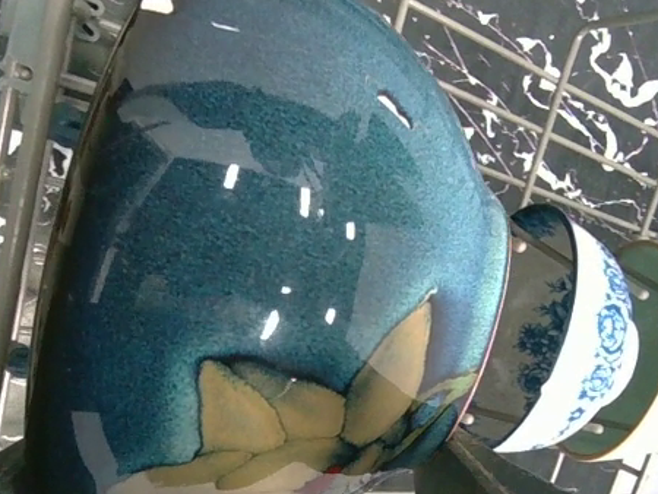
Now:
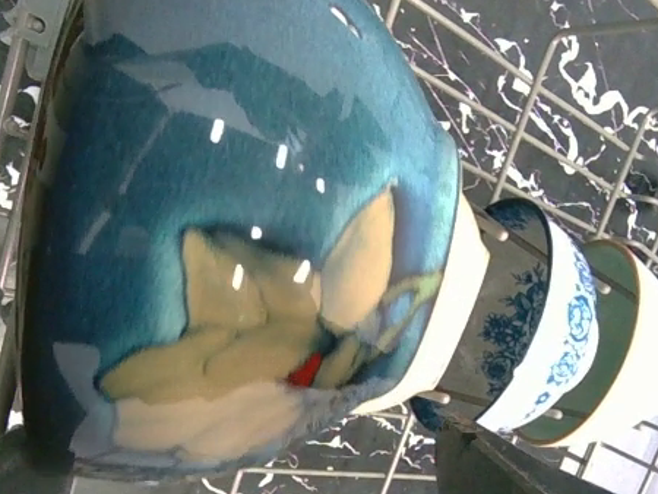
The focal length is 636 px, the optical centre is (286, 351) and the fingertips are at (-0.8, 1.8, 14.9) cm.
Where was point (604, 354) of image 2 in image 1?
[647, 362]
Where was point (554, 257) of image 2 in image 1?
[580, 268]
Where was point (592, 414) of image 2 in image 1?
[638, 425]
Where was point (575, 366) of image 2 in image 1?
[610, 379]
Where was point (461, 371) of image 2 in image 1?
[495, 385]
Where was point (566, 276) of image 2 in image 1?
[595, 286]
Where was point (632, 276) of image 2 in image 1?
out of view
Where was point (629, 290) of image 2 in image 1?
out of view
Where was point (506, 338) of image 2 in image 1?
[542, 349]
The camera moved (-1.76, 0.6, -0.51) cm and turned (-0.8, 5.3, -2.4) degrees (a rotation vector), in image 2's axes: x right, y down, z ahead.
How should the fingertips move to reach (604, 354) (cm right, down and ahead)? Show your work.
In image 1: (647, 362)
Lens distortion: small
Corrected for the turn = (647, 362) rotated by (0.8, -5.3, 2.4) degrees = (572, 366)
Parallax in x = 572 − 604 = -32 px
Pixels from centre = 572 − 286 = 286 px
Depth = (focal length × move right − pixels from centre × move ahead) ÷ parallax = (636 × (-1.76) − 286 × (-0.51)) ÷ (-32) = (-1119.36 − (-145.86)) ÷ (-32) = -973.5 ÷ (-32) = 30.4 cm
Right of the camera = (x − centre x) × depth ÷ focal length = (604 − 286) × 30.4 ÷ 636 = 15.2 cm
Down from the camera = (y − centre y) × depth ÷ focal length = (354 − 351) × 30.4 ÷ 636 = 0.1 cm
Offset = (right, down, depth) − fingertips = (15.2, 0.1, 30.4) − (-0.8, 1.8, 14.9) = (16.0, -1.7, 15.5) cm
Is that point where the fingertips would close? no
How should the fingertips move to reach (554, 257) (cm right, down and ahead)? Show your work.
In image 1: (580, 268)
Lens distortion: small
Corrected for the turn = (580, 268) rotated by (0.8, -5.3, 2.4) degrees = (515, 273)
Parallax in x = 515 − 554 = -39 px
Pixels from centre = 515 − 286 = 229 px
Depth = (focal length × move right − pixels from centre × move ahead) ÷ parallax = (636 × (-1.76) − 229 × (-0.51)) ÷ (-39) = (-1119.36 − (-116.79)) ÷ (-39) = -1002.57 ÷ (-39) = 25.7 cm
Right of the camera = (x − centre x) × depth ÷ focal length = (554 − 286) × 25.7 ÷ 636 = 10.8 cm
Down from the camera = (y − centre y) × depth ÷ focal length = (257 − 351) × 25.7 ÷ 636 = -3.8 cm
Offset = (right, down, depth) − fingertips = (10.8, -3.8, 25.7) − (-0.8, 1.8, 14.9) = (11.6, -5.6, 10.8) cm
Is that point where the fingertips would close? no
